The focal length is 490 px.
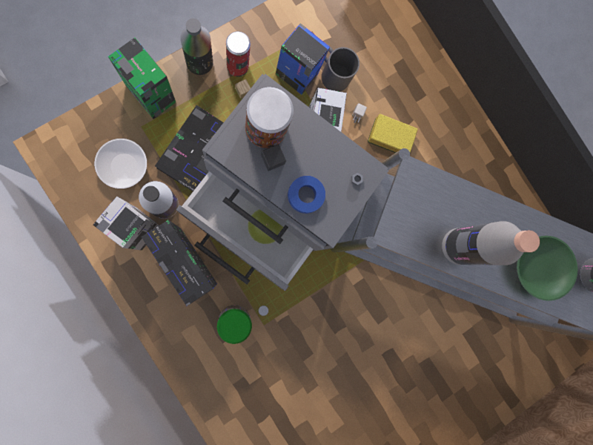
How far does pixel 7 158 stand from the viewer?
1987mm

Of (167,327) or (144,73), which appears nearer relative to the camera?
(144,73)

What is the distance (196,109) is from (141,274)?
0.402 m

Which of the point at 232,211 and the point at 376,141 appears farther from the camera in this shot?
the point at 376,141

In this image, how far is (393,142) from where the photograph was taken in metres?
1.196

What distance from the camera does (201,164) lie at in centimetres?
114.2

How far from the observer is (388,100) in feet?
4.073

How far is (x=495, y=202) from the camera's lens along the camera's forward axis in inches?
35.63

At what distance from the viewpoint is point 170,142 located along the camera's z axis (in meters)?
1.137

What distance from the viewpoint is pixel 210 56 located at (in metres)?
1.115

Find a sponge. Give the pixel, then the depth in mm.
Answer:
(392, 134), 1197 mm

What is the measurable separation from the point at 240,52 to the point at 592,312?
34.23 inches

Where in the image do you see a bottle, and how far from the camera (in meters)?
[488,244], 0.731 meters

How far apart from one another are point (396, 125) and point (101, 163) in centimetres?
70.1

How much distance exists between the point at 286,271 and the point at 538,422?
694 mm

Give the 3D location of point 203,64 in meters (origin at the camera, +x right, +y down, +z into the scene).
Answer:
(-0.210, -0.358, 1.114)

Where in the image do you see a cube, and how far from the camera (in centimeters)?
(242, 88), 116.6 centimeters

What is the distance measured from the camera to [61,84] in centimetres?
203.7

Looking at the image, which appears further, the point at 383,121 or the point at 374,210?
the point at 383,121

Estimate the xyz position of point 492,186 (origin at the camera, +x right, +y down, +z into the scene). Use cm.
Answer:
(50.1, -9.2, 125.8)
